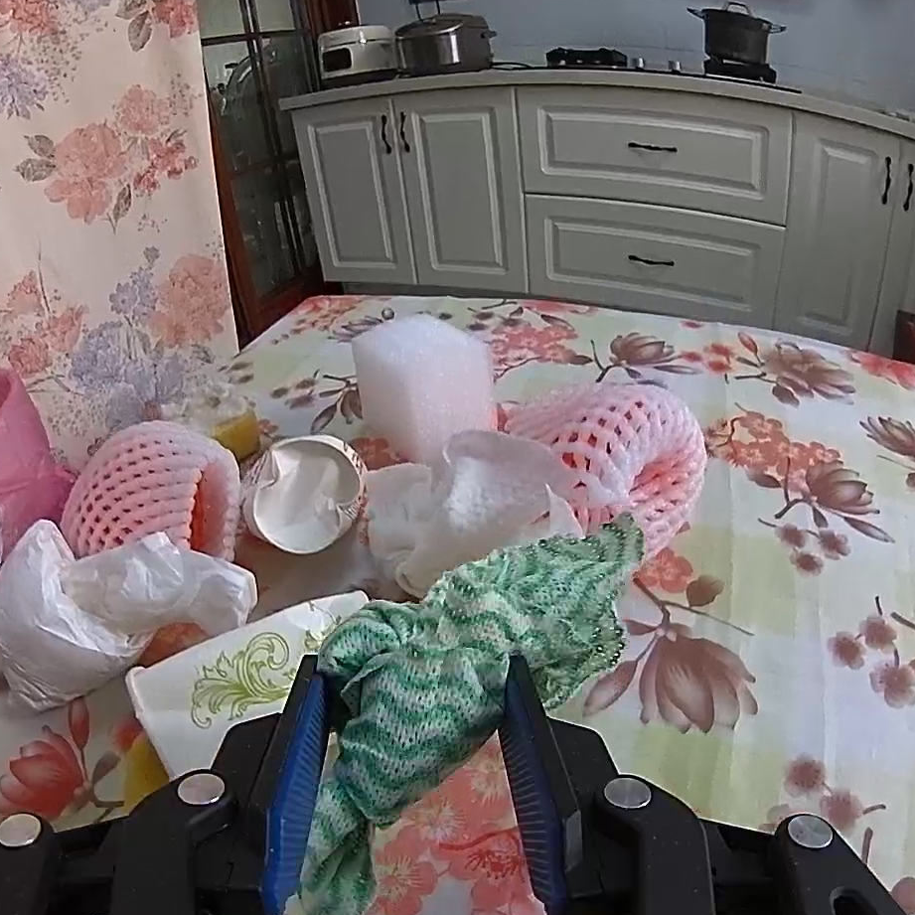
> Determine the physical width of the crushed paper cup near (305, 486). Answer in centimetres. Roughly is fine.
5 cm
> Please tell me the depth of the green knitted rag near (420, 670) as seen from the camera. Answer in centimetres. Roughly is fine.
12 cm
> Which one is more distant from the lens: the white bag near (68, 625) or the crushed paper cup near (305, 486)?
the crushed paper cup
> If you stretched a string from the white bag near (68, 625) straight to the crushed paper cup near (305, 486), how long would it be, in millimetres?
120 mm
